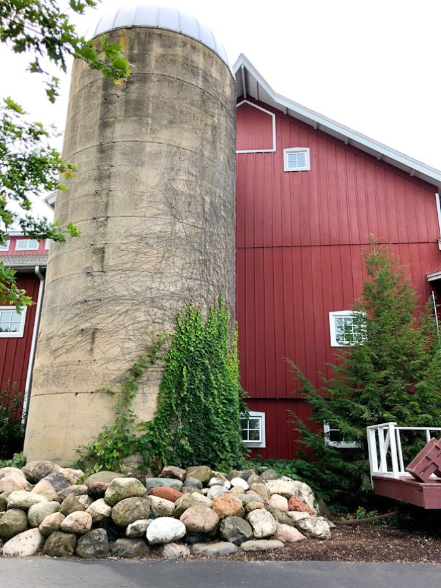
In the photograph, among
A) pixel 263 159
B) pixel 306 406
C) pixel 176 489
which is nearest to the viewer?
pixel 176 489

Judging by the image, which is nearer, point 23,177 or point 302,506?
point 23,177

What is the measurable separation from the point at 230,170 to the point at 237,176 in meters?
4.01

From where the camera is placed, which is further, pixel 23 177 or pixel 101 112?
pixel 101 112

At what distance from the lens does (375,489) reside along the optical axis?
8469 millimetres

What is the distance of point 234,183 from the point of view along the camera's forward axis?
10.9 meters

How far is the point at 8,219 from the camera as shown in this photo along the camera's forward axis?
4703 millimetres

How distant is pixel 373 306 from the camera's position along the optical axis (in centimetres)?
1066

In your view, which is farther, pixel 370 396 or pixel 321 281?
pixel 321 281

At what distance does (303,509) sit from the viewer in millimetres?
7219

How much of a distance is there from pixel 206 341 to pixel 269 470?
232 cm

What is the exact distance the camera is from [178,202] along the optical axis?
940 cm

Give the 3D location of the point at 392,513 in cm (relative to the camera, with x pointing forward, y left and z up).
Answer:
(808, -265, -339)

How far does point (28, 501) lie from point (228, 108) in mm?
8278

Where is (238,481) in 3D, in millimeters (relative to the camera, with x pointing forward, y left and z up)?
(7441, -251, -2672)

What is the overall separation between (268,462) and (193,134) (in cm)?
646

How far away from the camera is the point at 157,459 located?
7949 millimetres

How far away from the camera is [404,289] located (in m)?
10.7

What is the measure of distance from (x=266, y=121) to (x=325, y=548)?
465 inches

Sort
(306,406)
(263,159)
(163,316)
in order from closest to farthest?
(163,316) < (306,406) < (263,159)

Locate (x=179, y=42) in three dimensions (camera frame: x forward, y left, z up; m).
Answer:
(10.21, 0.79, 4.92)

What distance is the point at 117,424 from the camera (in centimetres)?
803

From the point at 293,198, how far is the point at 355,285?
2949 millimetres
